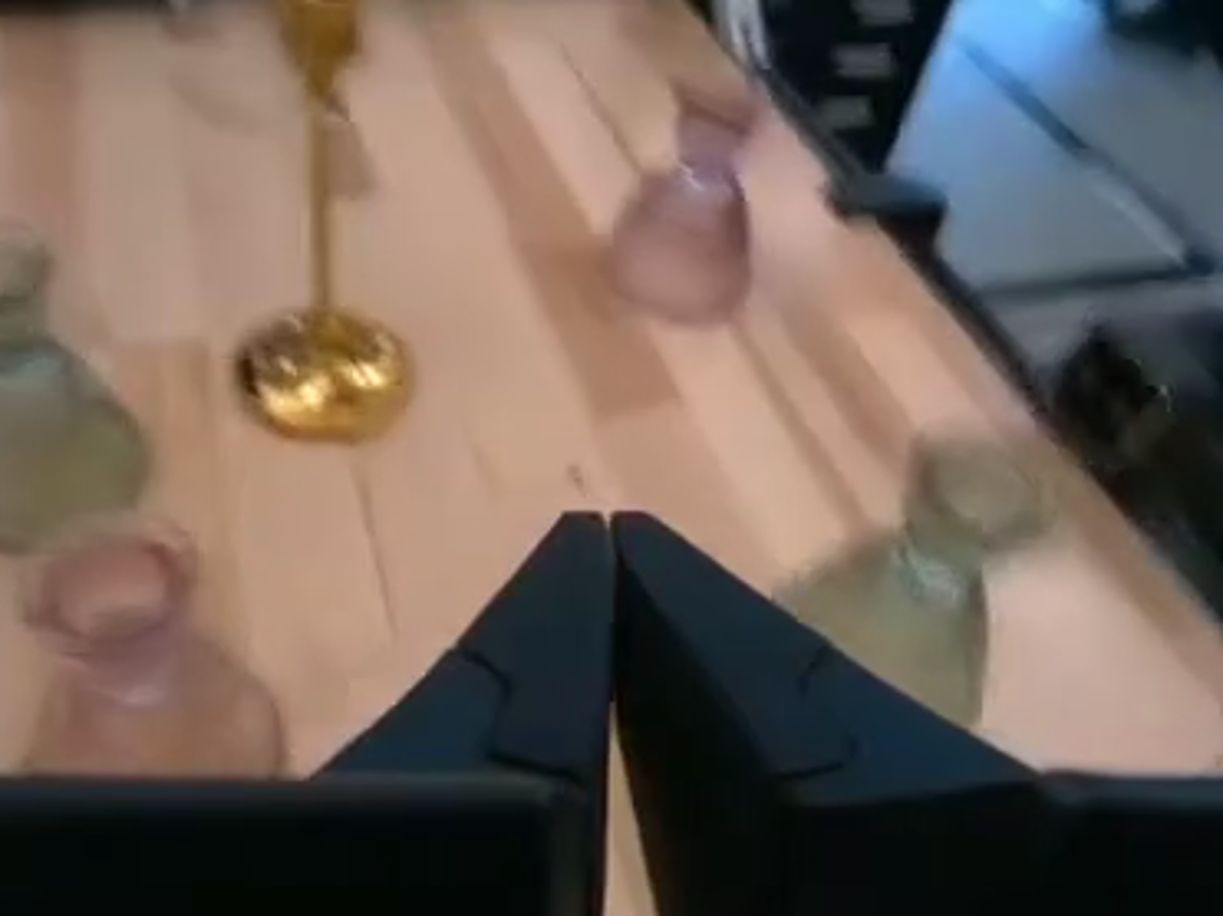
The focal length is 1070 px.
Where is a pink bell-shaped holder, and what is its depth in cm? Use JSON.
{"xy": [680, 238], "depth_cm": 45.6}
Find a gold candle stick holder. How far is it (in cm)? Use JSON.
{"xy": [321, 360], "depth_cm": 40.5}
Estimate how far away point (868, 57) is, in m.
0.778
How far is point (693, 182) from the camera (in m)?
0.452
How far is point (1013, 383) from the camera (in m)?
0.453
